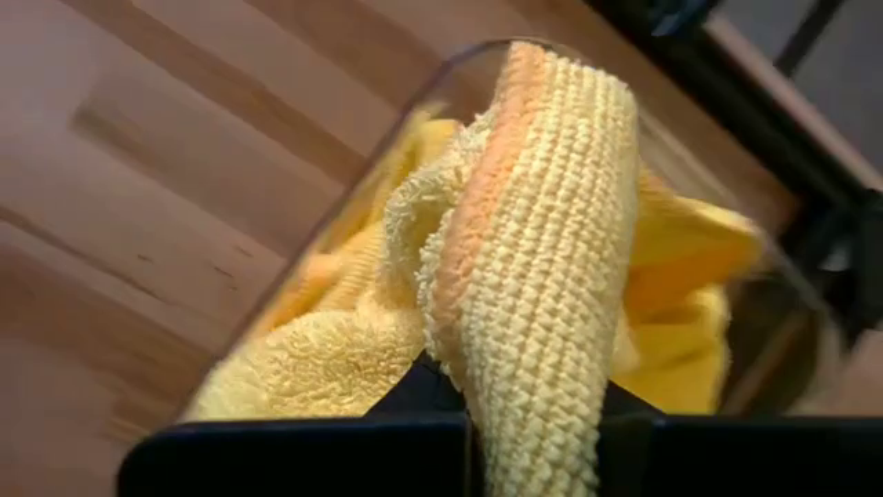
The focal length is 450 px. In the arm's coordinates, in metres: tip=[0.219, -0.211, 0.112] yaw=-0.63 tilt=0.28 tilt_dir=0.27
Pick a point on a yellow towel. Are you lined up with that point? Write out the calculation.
Yellow towel: at (473, 268)
Spot straight below the gripper: (428, 254)
Error right in the image ≈ -0.013 m, ignoring height (the point only appears right of the landing spot because of the viewpoint)
Error up in the image ≈ 0.021 m, ignoring height (the point only appears below the landing spot because of the viewpoint)
Image right, in the arm's axes = (cos(yaw), sin(yaw)) = (cos(-0.63), sin(-0.63)) = (0.808, -0.589)
Image up, in the arm's axes = (-sin(yaw), cos(yaw)) = (0.589, 0.808)
Move = error right × image right + error up × image up = -0.013 × (0.808, -0.589) + 0.021 × (0.589, 0.808) = (0.002, 0.025) m
Target = tip + move = (0.219, -0.211) + (0.002, 0.025) = (0.221, -0.186) m
Length of the move = √(0.002² + 0.025²) = 0.025 m
Lined up (within 0.02 m)? 0.025 ≥ 0.02, so no
